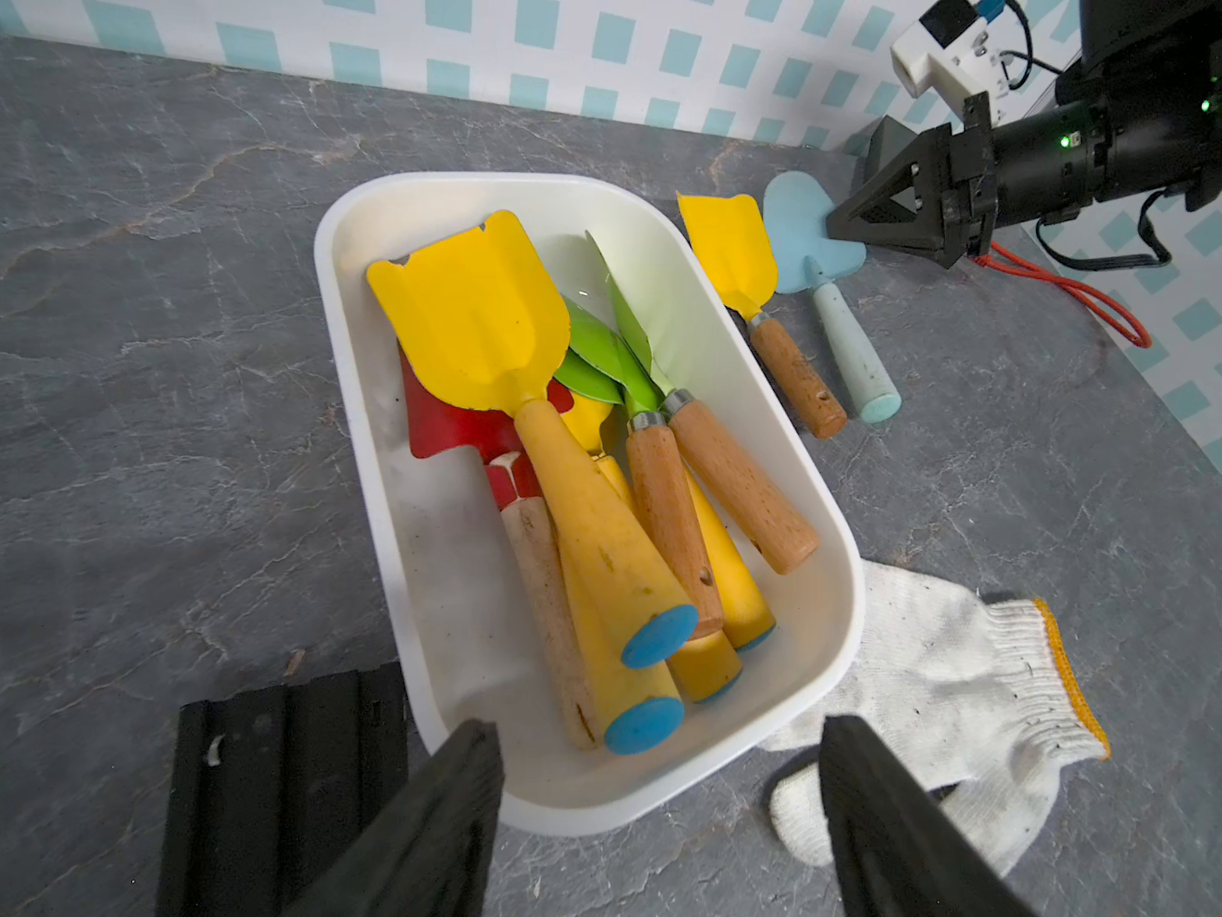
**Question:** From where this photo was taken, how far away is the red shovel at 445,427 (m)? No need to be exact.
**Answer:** The red shovel at 445,427 lies at roughly 0.21 m from the camera.

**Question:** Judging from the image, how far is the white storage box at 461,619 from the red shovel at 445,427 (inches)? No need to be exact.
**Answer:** A straight line from the white storage box at 461,619 to the red shovel at 445,427 would be 3 in long.

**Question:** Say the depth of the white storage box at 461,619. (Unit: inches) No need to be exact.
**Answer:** From the viewpoint of this photo, the white storage box at 461,619 is 8 in away.

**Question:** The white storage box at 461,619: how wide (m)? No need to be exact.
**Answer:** The span of the white storage box at 461,619 from edge to edge is 0.16 m.

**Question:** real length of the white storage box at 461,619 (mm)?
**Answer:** The estimate for the length of the white storage box at 461,619 is 244 mm.

